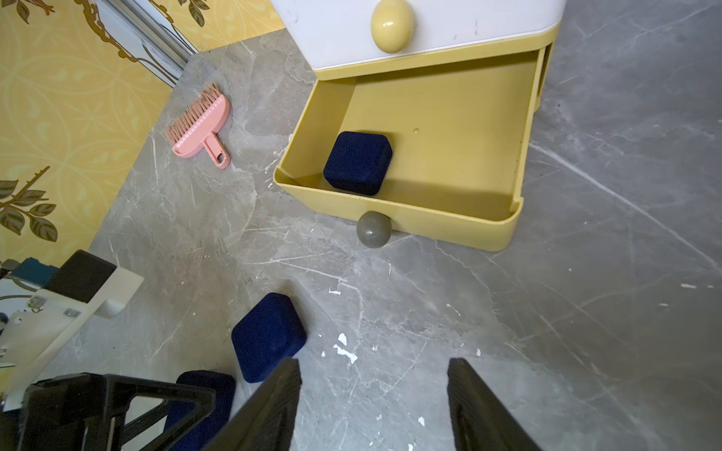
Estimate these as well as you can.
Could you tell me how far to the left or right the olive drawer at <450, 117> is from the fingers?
right: 8 cm
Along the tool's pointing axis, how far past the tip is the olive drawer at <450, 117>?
21 cm
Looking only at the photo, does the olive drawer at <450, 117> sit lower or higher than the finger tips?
higher
